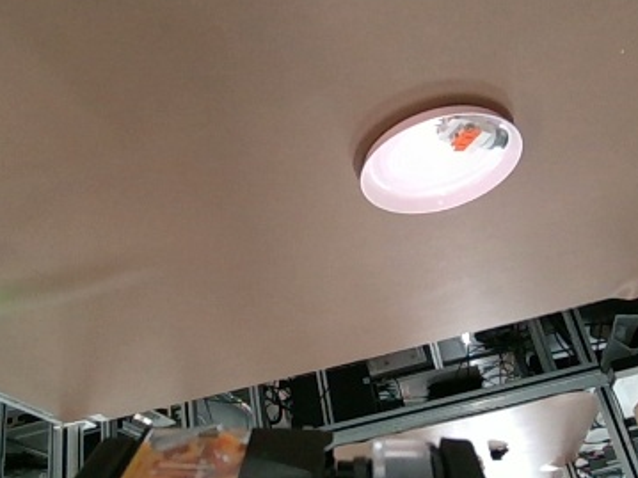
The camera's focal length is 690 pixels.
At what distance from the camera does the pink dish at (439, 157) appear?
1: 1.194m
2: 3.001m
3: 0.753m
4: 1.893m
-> 3
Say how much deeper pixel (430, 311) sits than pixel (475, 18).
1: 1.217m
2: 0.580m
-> 2
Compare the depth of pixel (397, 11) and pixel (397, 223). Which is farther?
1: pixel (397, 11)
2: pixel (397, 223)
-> 2
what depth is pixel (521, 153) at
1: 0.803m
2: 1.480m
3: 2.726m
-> 1
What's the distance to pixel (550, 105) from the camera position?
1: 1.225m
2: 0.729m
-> 2
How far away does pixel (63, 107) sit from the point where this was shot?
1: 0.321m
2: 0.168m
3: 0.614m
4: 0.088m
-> 3
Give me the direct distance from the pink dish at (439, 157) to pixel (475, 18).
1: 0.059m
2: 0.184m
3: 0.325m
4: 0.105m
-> 2
